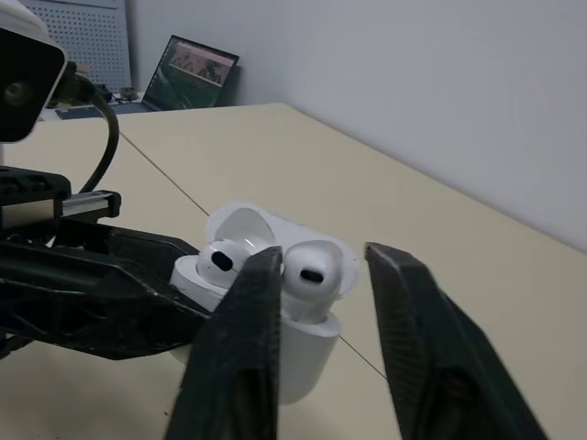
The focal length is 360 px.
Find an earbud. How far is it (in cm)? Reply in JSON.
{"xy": [221, 261], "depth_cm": 9.9}
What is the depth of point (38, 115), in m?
0.13
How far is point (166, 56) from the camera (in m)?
1.06
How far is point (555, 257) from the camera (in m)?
0.48
